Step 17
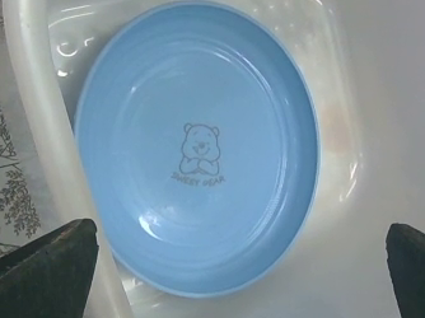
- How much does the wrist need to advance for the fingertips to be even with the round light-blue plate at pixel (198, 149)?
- 15.7 centimetres
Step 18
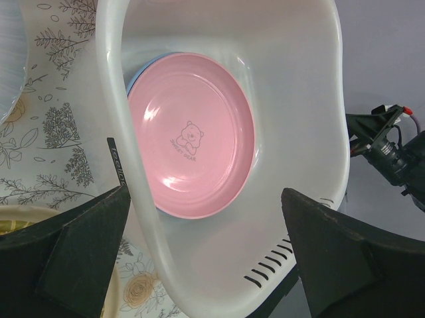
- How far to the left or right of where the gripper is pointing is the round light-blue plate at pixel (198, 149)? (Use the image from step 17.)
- left: 3.3 centimetres
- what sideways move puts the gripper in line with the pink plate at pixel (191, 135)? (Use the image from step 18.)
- left: 2.0 centimetres
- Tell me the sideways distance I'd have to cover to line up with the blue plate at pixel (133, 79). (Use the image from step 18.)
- left: 7.5 centimetres
